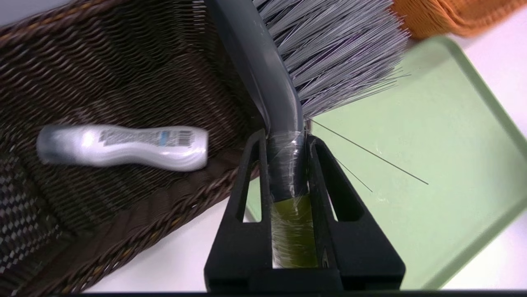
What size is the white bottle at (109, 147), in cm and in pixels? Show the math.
Physical size ≈ 15.4 cm
Edges: (36, 146), (207, 149)
Size in the image = √((207 - 36)² + (149 - 146)²) = 171 px
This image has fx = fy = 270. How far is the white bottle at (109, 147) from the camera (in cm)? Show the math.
Depth = focal length × physical size / size in the image = 270 × 15.4 / 171 = 24.3 cm
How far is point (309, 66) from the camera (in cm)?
14.0
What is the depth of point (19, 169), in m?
0.27
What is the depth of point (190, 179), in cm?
26.9
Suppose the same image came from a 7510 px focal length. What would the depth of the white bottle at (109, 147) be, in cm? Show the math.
Depth = focal length × physical size / size in the image = 7510 × 15.4 / 171 = 676.3 cm
